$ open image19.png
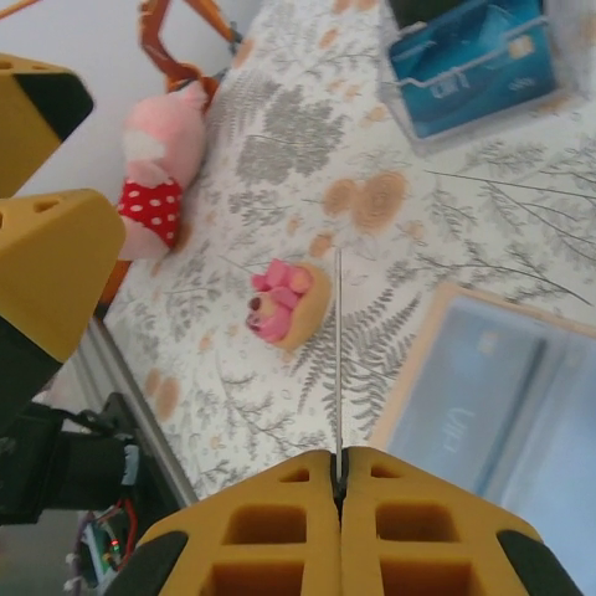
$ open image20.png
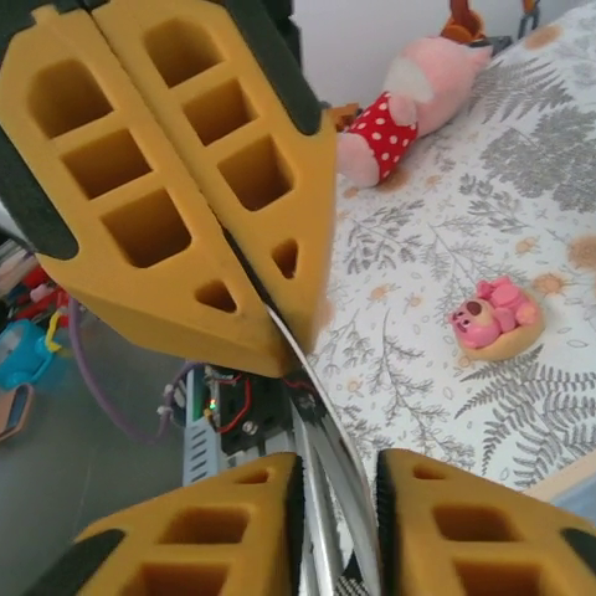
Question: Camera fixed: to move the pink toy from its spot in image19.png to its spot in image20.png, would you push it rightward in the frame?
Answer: yes

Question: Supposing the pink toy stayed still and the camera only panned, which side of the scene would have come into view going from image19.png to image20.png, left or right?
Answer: left

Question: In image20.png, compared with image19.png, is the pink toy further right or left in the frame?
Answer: right

